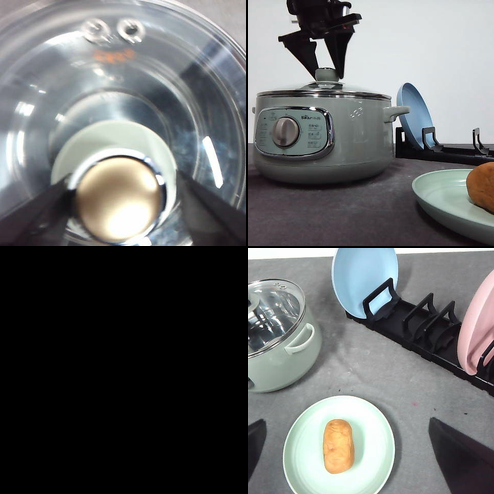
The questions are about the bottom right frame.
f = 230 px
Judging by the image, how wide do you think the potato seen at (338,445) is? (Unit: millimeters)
50 millimeters

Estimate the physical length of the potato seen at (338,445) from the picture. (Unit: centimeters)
8.8 centimeters

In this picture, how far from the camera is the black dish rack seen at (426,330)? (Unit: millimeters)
460 millimeters

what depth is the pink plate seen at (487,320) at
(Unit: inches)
17.6 inches

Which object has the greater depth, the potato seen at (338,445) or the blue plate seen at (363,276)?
the blue plate

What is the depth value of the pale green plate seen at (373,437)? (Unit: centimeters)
42.2 centimeters

